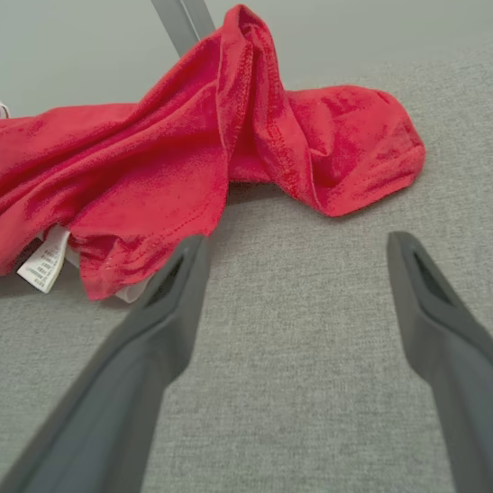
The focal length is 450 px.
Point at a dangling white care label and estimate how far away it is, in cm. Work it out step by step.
Position in the image: (39, 269)
Opposite edges: (31, 283), (70, 232)
Span in pixels = √((70 − 31)² + (283 − 232)²) = 64 px
Real span ≈ 3.3 cm
Depth = focal length × real span ÷ span in pixels = 450 × 3.3 ÷ 64 = 23.2 cm
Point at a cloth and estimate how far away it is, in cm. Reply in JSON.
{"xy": [114, 170], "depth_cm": 23.1}
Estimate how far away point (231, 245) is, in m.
0.234
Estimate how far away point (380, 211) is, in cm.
22.0
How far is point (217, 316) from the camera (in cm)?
20.3
